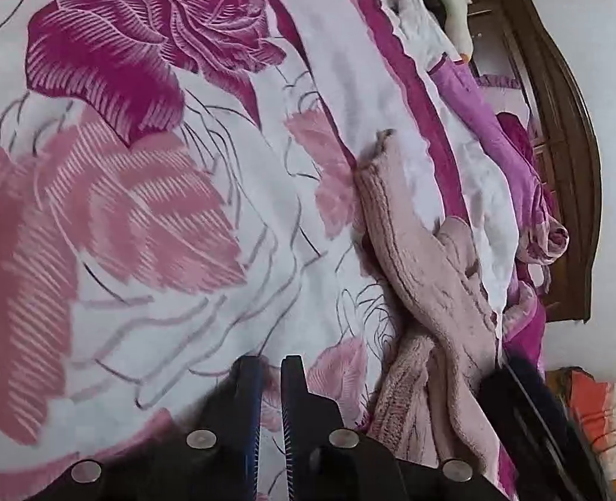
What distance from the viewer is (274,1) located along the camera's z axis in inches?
6.39

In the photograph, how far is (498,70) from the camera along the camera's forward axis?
1470mm

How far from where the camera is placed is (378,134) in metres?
0.235

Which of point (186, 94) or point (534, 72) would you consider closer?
point (186, 94)

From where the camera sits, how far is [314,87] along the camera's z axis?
17.4cm

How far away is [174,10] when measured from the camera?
0.341ft

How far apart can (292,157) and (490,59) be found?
1821 millimetres

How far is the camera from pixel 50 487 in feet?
0.159

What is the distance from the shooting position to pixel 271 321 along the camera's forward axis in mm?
116

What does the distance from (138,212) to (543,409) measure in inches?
6.90

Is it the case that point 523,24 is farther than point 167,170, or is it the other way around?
point 523,24

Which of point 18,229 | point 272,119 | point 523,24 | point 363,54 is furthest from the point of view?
point 523,24

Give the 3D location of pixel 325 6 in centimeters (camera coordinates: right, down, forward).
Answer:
(1.7, -17.4, 22.3)

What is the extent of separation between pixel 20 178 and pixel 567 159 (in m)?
2.141

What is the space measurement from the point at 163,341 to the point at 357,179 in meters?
0.136

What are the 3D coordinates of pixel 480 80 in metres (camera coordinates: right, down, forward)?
(0.837, -0.810, 1.496)

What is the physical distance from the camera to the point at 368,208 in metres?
0.190

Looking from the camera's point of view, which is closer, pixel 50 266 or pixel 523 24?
pixel 50 266

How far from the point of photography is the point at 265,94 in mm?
138

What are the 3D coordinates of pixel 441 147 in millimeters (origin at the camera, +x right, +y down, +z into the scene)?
(173, -132, 441)

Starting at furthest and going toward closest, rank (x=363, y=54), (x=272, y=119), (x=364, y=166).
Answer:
(x=363, y=54) > (x=364, y=166) > (x=272, y=119)

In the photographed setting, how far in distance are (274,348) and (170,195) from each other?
2.28 inches

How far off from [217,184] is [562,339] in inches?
107.93
